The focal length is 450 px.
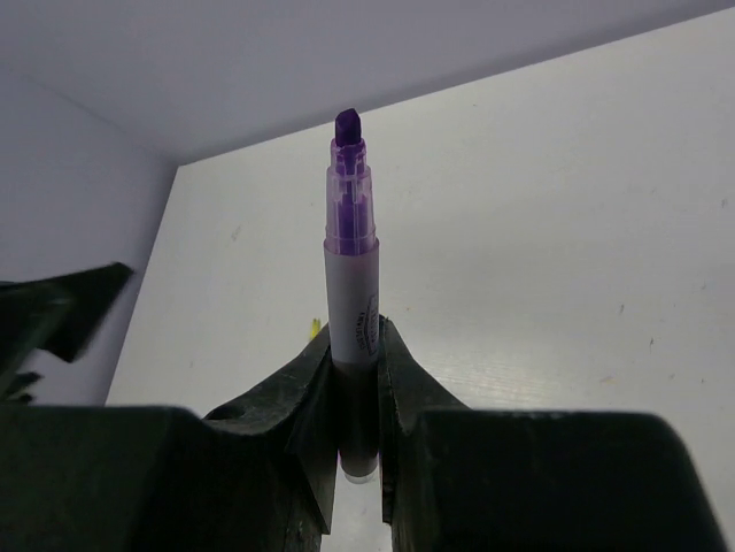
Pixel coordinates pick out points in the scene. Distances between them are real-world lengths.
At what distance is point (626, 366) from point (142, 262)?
2.816 ft

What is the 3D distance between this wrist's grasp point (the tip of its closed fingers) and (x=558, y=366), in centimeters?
31.5

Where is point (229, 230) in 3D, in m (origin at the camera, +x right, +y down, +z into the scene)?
(-0.248, -0.072, 0.758)

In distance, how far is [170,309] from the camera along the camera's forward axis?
2.558ft

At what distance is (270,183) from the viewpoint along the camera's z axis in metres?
0.738

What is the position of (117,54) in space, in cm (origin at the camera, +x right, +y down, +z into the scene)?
(-38.1, -32.1, 65.6)

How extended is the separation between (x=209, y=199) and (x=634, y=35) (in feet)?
2.261

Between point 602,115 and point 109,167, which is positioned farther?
point 109,167

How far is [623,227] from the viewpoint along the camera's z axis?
0.414 m

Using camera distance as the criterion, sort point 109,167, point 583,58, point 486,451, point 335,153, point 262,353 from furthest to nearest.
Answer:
point 109,167 > point 262,353 > point 583,58 > point 335,153 > point 486,451

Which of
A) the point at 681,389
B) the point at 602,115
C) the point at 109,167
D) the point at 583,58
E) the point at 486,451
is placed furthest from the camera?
the point at 109,167

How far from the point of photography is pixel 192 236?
32.21 inches

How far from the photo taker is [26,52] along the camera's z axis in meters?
0.687

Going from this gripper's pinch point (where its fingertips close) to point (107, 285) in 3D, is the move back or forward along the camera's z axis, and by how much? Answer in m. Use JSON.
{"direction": "forward", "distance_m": 0.154}

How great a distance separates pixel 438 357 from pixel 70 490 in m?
0.458

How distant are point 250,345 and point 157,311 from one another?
26.9cm

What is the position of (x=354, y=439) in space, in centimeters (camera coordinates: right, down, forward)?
(-0.6, 4.5, 12.1)

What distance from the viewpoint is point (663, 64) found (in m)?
0.443

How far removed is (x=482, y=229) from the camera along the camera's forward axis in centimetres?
49.5

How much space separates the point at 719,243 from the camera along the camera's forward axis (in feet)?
1.210

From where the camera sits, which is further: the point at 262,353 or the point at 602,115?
the point at 262,353

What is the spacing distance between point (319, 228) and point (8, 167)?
0.531 meters

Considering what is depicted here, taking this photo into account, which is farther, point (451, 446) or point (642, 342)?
point (642, 342)

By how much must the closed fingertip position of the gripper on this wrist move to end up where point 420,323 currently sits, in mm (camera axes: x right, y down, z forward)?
(54, 37, 350)

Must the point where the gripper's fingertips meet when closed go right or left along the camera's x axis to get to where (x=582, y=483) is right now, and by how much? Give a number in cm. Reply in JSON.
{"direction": "right", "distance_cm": 2.0}

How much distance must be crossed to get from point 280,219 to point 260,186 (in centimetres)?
9.5

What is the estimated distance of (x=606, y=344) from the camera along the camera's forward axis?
391 millimetres
